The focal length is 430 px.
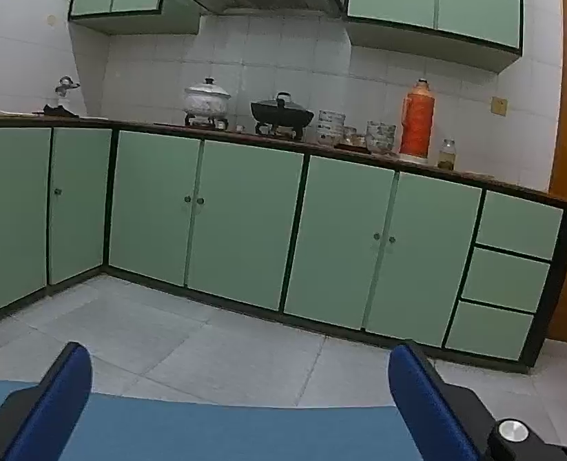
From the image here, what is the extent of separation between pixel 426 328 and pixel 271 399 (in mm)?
760

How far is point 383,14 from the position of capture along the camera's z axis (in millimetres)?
1572

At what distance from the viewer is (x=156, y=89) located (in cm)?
234.0

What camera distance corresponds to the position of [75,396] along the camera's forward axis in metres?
0.097

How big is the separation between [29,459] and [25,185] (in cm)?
159.8

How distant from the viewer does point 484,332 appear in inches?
63.36

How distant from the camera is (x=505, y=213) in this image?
1.509 m

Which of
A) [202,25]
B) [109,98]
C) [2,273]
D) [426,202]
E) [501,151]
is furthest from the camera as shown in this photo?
[109,98]

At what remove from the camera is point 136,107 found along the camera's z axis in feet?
7.838

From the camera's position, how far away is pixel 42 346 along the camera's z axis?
1.270m

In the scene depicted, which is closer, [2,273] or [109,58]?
[2,273]

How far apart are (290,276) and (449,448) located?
1713mm

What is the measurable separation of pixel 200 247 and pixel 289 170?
537 millimetres

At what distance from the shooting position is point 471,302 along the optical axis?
1605 mm

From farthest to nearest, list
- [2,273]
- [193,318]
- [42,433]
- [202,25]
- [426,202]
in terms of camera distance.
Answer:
[202,25] > [193,318] > [426,202] > [2,273] > [42,433]

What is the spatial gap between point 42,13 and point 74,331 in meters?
1.642

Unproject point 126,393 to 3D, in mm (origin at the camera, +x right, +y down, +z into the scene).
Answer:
(-473, 503, 1164)

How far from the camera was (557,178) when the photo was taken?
1.880 meters

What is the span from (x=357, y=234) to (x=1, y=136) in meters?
1.393

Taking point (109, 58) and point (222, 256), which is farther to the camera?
point (109, 58)

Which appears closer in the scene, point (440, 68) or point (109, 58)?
point (440, 68)

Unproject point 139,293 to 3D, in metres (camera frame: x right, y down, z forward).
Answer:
(-0.673, 0.301, 1.890)

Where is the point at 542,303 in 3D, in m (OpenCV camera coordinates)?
(1.101, 0.304, 1.522)
